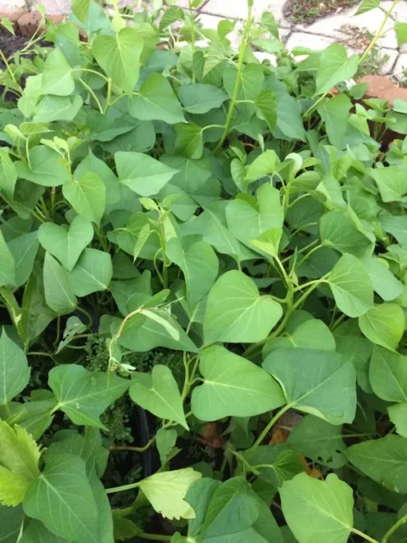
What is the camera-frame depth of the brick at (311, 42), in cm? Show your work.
Edges: (288, 38), (335, 41)
Physical size across the line of sight ≈ 20.5 cm
Apparent size = √((335 − 288)² + (41 − 38)²) = 47 px
Focal length ≈ 480 px
Distance = focal length × physical size ÷ apparent size = 480 × 20.5 ÷ 47 = 209.4 cm
